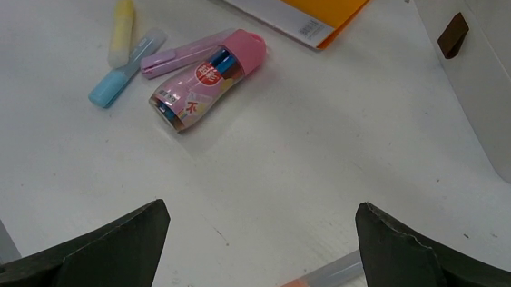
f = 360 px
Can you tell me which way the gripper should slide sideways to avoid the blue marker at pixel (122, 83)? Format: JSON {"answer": "right"}
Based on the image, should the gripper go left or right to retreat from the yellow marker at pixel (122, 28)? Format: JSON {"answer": "right"}
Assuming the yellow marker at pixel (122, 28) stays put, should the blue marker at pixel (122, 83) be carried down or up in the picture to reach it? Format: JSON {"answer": "up"}
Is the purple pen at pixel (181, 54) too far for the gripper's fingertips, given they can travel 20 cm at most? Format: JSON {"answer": true}
